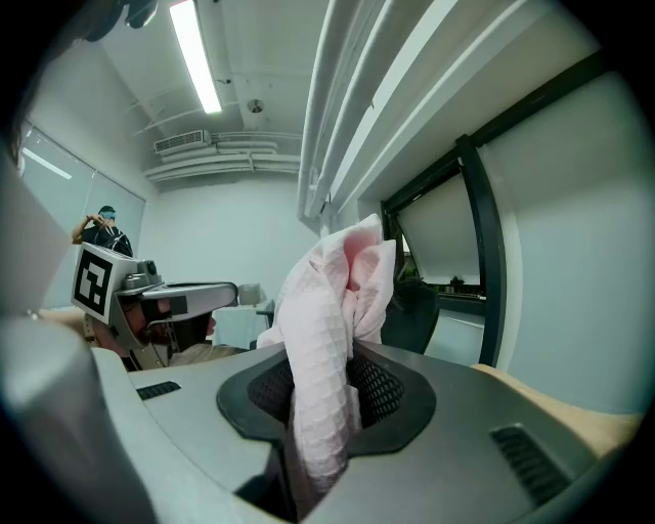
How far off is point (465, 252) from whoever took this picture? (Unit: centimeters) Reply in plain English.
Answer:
Estimated at 85.7 cm.
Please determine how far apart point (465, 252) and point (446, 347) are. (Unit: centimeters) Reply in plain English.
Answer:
About 65.0 cm, straight-line.
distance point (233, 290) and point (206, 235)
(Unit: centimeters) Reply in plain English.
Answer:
Approximately 253.0 cm.
